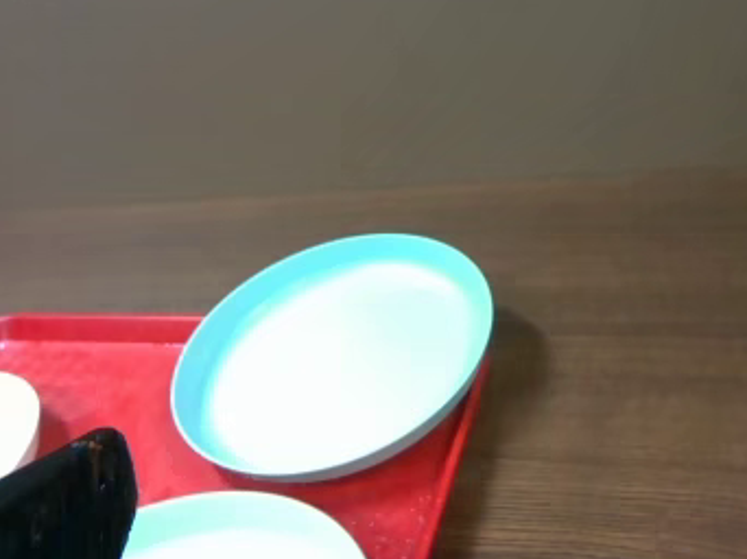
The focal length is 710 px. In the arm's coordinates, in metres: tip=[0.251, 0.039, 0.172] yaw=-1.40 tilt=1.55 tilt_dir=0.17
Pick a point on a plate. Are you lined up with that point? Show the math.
Plate: at (333, 357)
Spot straight below the gripper: below the picture
Error right in the picture ≈ -0.111 m
Error up in the picture ≈ 0.265 m
Picture right, in the arm's axes = (cos(yaw), sin(yaw)) = (cos(-1.40), sin(-1.40)) = (0.170, -0.985)
Picture up, in the arm's axes = (-sin(yaw), cos(yaw)) = (0.985, 0.170)
Move = error right · picture right + error up · picture up = -0.111 · (0.170, -0.985) + 0.265 · (0.985, 0.170) = (0.242, 0.154) m
Target = tip + move = (0.251, 0.039) + (0.242, 0.154) = (0.493, 0.193) m
Length of the move = √(0.242² + 0.154²) = 0.287 m
Lined up (within 0.02 m)? 0.287 ≥ 0.02, so no
